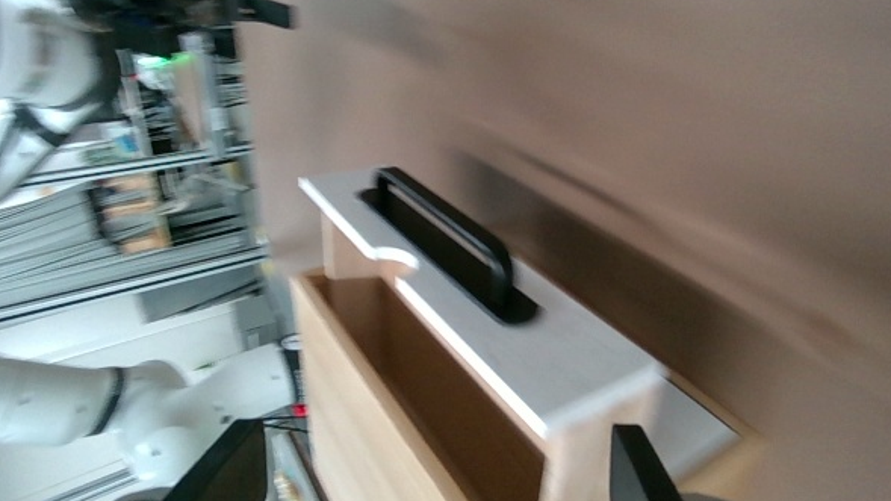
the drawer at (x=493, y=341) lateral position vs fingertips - right by 0.018m
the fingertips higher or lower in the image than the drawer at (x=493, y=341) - lower
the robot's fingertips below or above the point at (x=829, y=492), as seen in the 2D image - above
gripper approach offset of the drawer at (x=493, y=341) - 0.131m
